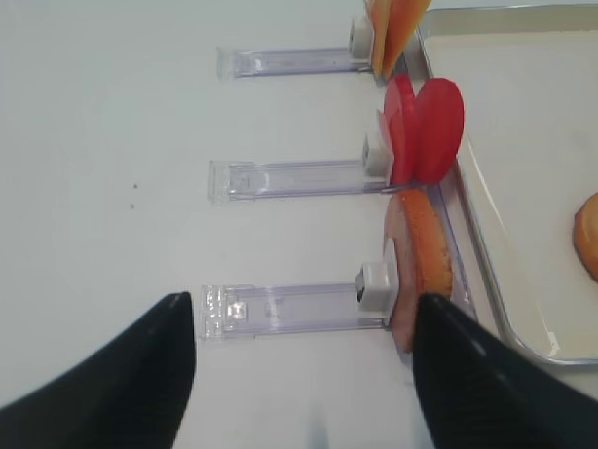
How far off is the point at [196, 245] from whoever took this picture? Tell me briefly.
=> The range from the camera to the point at [196, 245] is 36.4 cm.
From the camera, how far is the point at [519, 391]? Tell me briefly.
=> The depth of the point at [519, 391] is 7.5 cm.
Quick one: depth of the point at [43, 287]? Tell me briefly.
=> In camera coordinates, the point at [43, 287] has a depth of 34.8 cm.
please estimate depth for the point at [374, 416]
Tell me briefly.
=> Measured from the camera, the point at [374, 416] is 29.9 cm away.
What's the depth of the point at [118, 96] in this frame? Tell me briefly.
=> The distance between the lens and the point at [118, 96] is 45.1 cm.
At what distance from the camera does the point at [382, 35] appear? Tell me briefly.
=> The z-distance from the camera to the point at [382, 35] is 41.9 cm.
Tell me how far it is between the point at [43, 287] and the point at [196, 245]. Tell me briefly.
=> Going straight from the point at [43, 287] to the point at [196, 245] covers 11.0 cm.
What's the depth of the point at [380, 131] in this frame? Tell me briefly.
=> The point at [380, 131] lies at roughly 36.3 cm from the camera.
